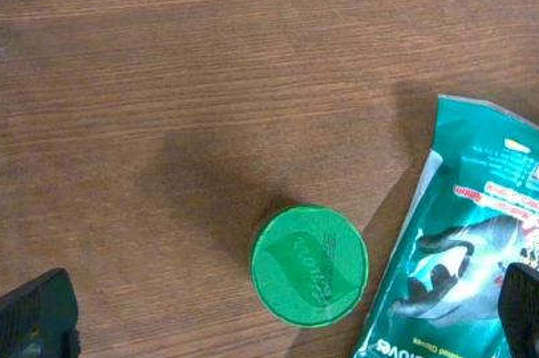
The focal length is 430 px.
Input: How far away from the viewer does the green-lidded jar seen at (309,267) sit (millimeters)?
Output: about 243 millimeters
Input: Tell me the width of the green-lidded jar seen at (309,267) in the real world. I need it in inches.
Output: about 2.6 inches
